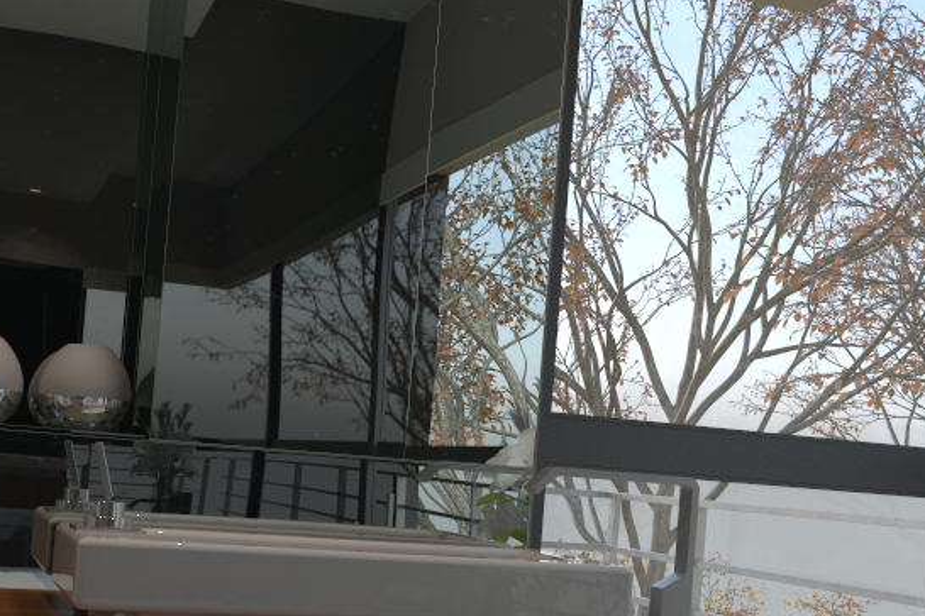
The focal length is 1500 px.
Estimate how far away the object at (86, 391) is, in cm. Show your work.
Endpoints: (30, 388), (130, 387)
Physical size ~ 15.4 cm
Size in the image = sqrt((130 - 30)**2 + (388 - 387)**2) = 100 px
Depth = focal length * physical size / size in the image = 1500 * 15.4 / 100 = 231.0 cm
